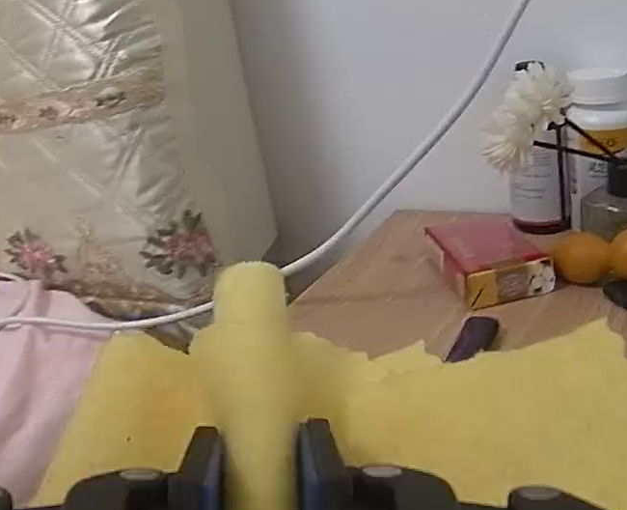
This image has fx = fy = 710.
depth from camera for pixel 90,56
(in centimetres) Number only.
48.2
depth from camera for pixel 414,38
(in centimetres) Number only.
50.1
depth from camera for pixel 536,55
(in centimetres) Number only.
46.1
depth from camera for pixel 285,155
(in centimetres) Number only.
59.5
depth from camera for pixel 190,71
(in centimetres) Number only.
50.1
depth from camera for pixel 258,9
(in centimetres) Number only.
55.1
